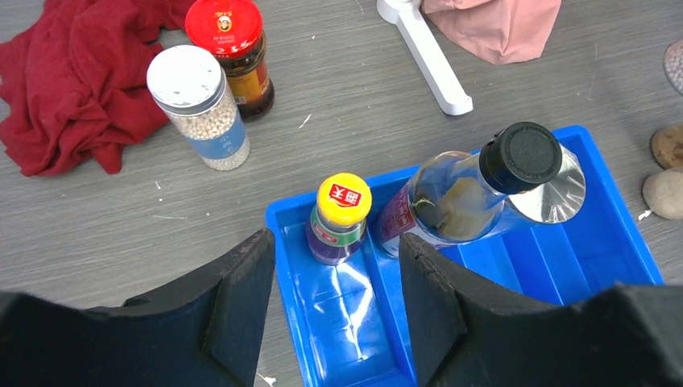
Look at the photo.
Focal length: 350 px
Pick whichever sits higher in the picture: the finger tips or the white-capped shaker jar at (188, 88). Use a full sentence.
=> In the picture, the white-capped shaker jar at (188, 88) appears higher than the finger tips.
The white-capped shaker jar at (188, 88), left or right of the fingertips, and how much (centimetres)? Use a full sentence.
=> Seen from the wrist camera, the white-capped shaker jar at (188, 88) is offset from the fingertips by 12 centimetres to the left.
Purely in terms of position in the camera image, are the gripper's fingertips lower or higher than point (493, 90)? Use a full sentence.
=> In the camera image, the gripper's fingertips appear lower than point (493, 90).
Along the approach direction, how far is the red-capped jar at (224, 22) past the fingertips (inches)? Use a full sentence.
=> Along the tool axis, the red-capped jar at (224, 22) sits beyond the tool tip by 9 inches.
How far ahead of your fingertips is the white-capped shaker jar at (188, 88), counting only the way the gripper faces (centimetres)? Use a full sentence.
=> The fingertips would draw even with the white-capped shaker jar at (188, 88) after a forward move of 15 centimetres.
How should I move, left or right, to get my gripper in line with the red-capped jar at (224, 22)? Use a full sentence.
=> From the hand's current position, the red-capped jar at (224, 22) is to the left.
